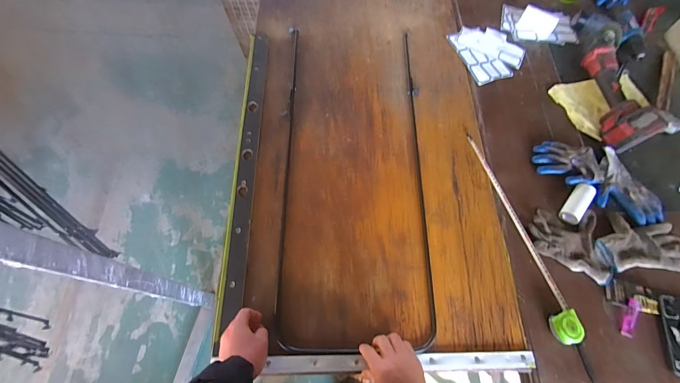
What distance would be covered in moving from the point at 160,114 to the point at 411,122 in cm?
146.6

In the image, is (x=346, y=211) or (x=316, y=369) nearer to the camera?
(x=316, y=369)

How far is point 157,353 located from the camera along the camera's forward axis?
1287mm

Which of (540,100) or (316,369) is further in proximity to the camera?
(540,100)

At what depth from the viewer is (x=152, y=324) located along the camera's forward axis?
1306 millimetres

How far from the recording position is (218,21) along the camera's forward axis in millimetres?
2013

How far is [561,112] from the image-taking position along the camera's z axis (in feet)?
2.85

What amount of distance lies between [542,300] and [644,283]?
228mm

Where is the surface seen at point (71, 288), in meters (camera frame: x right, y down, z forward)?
(-1.205, 0.436, 1.390)

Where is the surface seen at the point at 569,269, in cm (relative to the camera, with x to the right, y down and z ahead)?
(50.9, 17.3, 68.5)

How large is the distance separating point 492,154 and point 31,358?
1534mm

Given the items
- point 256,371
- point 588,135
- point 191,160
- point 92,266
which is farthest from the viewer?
point 191,160

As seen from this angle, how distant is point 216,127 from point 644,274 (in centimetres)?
174.1

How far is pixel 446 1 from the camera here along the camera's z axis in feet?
3.40

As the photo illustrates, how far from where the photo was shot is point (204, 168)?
1609 mm

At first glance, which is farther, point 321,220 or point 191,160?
point 191,160

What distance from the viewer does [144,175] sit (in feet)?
5.07

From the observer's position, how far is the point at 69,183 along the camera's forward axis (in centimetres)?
151.7

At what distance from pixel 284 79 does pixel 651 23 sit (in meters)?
1.21

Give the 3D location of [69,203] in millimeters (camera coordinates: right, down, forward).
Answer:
(-1292, 56, 1477)

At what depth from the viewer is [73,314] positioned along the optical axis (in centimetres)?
134.9

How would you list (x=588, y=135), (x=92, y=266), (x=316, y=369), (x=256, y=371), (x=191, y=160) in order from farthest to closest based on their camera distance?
(x=191, y=160), (x=588, y=135), (x=92, y=266), (x=316, y=369), (x=256, y=371)

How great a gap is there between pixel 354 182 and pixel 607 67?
780mm
